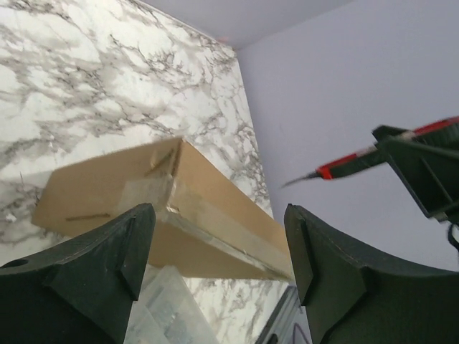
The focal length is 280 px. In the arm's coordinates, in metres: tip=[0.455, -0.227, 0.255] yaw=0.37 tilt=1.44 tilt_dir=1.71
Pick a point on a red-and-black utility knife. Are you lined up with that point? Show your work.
Red-and-black utility knife: pixel (440, 134)
Going straight down, the gripper lands at: (7, 250)
Error right in the picture ≈ 0.162 m
Error up in the picture ≈ 0.095 m
Picture right, in the arm's axes = (cos(yaw), sin(yaw)) = (cos(0.37), sin(0.37)) = (0.932, 0.362)
Picture up, in the arm's axes = (-sin(yaw), cos(yaw)) = (-0.362, 0.932)
Move = error right · picture right + error up · picture up = 0.162 · (0.932, 0.362) + 0.095 · (-0.362, 0.932) = (0.117, 0.147) m
Goal = tip + move = (0.455, -0.227) + (0.117, 0.147) = (0.572, -0.080) m
Distance to move = √(0.117² + 0.147²) = 0.188 m
Lined up (within 0.02 m)? 0.188 ≥ 0.02, so no
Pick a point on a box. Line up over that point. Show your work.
Box: pixel (214, 234)
Going straight down, the gripper lands at: (7, 250)
Error right in the picture ≈ 0.069 m
Error up in the picture ≈ 0.007 m
Picture right, in the arm's axes = (cos(yaw), sin(yaw)) = (cos(0.37), sin(0.37)) = (0.932, 0.362)
Picture up, in the arm's axes = (-sin(yaw), cos(yaw)) = (-0.362, 0.932)
Move = error right · picture right + error up · picture up = 0.069 · (0.932, 0.362) + 0.007 · (-0.362, 0.932) = (0.062, 0.032) m
Goal = tip + move = (0.455, -0.227) + (0.062, 0.032) = (0.517, -0.195) m
Distance to move = √(0.062² + 0.032²) = 0.070 m
Lined up already (within 0.02 m)? 0.070 ≥ 0.02, so no
